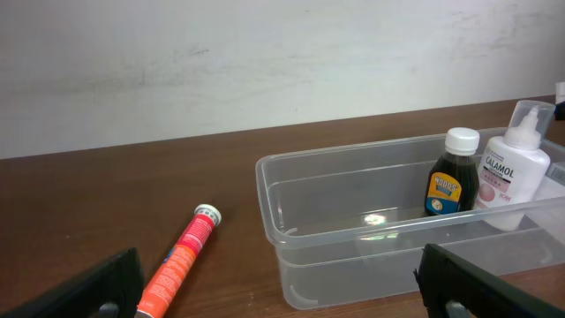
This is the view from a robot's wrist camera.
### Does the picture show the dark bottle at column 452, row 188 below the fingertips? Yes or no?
No.

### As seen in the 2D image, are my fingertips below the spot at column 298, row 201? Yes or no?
Yes.

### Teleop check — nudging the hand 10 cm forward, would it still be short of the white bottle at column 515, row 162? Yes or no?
yes

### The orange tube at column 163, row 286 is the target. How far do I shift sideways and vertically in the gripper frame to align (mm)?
The sideways and vertical offset from the gripper's axis to the orange tube at column 163, row 286 is 111 mm left and 149 mm down.

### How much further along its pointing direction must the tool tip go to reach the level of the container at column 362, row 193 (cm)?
23.0 cm forward.

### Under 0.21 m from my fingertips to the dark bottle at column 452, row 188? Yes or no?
no

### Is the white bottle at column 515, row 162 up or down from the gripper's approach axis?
Go down.

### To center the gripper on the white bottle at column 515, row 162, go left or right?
My answer: right.

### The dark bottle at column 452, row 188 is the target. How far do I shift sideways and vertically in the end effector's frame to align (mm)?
Move the gripper 189 mm right and 96 mm down.

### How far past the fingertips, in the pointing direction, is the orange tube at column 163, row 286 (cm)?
About 11.4 cm.

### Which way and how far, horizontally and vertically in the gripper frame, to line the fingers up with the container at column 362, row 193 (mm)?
To line the gripper up with the container at column 362, row 193 in its own frame, it should move 97 mm right and 120 mm down.

